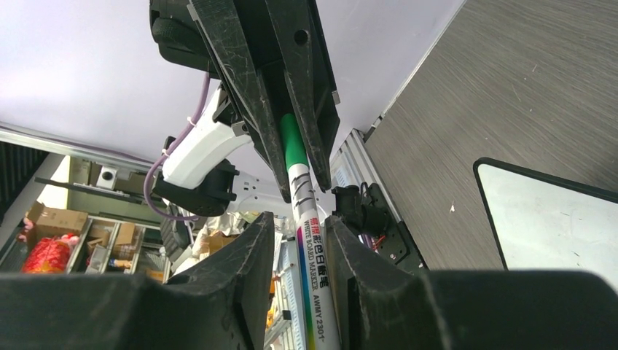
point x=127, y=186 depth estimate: 856 millimeters
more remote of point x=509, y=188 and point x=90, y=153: point x=90, y=153
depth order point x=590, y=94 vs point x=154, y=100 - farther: point x=154, y=100
